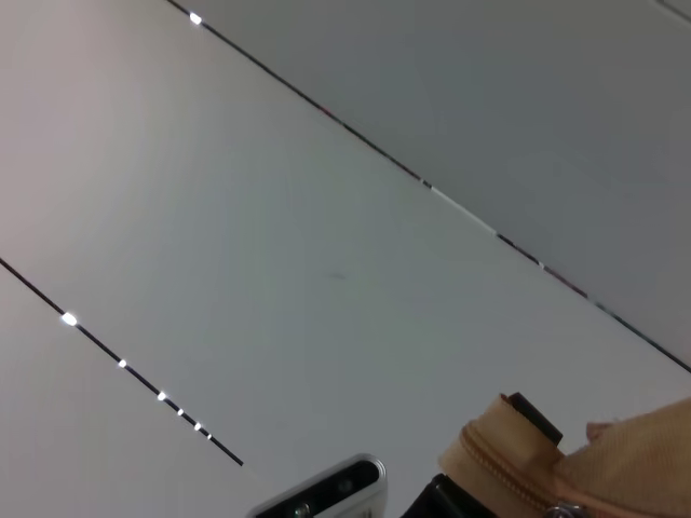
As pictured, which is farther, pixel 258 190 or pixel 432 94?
pixel 258 190

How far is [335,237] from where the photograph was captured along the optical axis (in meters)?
0.80

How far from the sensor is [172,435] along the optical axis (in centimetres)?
73.3

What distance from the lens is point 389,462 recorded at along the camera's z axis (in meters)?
0.73

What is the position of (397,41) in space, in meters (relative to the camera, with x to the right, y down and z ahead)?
(0.044, -0.213, 0.637)

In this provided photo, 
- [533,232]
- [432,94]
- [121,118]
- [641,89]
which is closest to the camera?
[641,89]

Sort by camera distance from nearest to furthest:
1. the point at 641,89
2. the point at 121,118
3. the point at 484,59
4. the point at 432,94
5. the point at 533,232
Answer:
the point at 641,89 < the point at 484,59 < the point at 432,94 < the point at 533,232 < the point at 121,118

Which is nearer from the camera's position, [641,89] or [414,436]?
[641,89]

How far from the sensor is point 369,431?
738 mm

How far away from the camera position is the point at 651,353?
30.18 inches

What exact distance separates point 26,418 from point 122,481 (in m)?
0.13

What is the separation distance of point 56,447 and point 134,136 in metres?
0.38

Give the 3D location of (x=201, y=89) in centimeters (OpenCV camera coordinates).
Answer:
(-19.6, -22.3, 85.2)

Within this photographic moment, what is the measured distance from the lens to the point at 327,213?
0.81 meters

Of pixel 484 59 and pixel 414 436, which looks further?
pixel 414 436

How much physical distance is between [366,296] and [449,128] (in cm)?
22.0

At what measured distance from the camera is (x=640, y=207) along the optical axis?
1.970ft

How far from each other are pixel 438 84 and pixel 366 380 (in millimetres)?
337

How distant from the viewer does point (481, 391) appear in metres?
0.75

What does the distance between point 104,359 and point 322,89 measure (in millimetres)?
410

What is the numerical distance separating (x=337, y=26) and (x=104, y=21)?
37.8 cm

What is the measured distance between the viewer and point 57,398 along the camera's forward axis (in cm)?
74.2

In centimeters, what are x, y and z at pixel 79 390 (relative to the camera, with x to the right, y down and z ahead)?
(-30.9, 14.7, 74.5)
